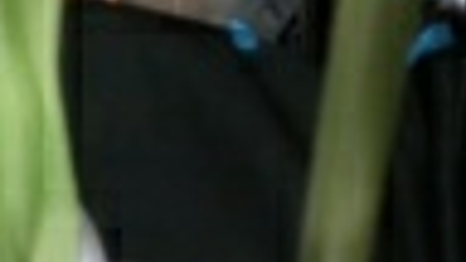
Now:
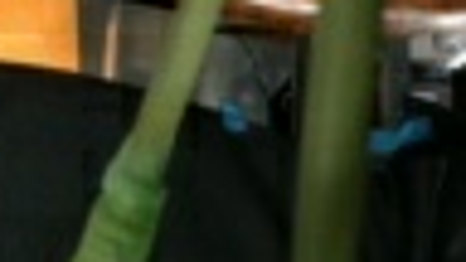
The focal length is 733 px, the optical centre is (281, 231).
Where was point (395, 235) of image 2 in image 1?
[420, 147]
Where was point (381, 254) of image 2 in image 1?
[405, 168]
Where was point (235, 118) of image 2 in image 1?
[246, 35]
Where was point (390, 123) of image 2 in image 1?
[408, 32]
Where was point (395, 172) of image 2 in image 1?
[416, 81]
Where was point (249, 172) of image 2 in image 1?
[263, 89]
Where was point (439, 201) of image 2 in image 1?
[464, 106]
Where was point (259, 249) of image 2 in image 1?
[279, 169]
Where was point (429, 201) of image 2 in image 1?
[454, 105]
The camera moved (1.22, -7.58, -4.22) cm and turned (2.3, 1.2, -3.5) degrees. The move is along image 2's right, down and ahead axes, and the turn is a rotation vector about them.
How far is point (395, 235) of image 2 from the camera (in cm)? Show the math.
Match in image 1: (420, 147)
Lens distortion: small
Without the rotation = (420, 147) rotated by (-2.3, -1.2, 3.5) degrees = (408, 185)
Shift in y = 185 − 235 = -50 px
Pixels from centre = 185 − 231 = -46 px
Depth = (focal length × move down − pixels from centre × move ahead) / shift = (733 × (-7.58) − (-46) × (-4.22)) / (-50) = (-5556.14 − 194.12) / (-50) = -5750.26 / (-50) = 115.0 cm
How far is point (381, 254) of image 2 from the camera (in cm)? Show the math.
Match in image 1: (405, 168)
Lens distortion: small
Without the rotation = (405, 168) rotated by (-2.3, -1.2, 3.5) degrees = (392, 205)
Shift in y = 205 − 254 = -49 px
Pixels from centre = 205 − 231 = -26 px
Depth = (focal length × move down − pixels from centre × move ahead) / shift = (733 × (-7.58) − (-26) × (-4.22)) / (-49) = (-5556.14 − 109.72) / (-49) = -5665.86 / (-49) = 115.6 cm
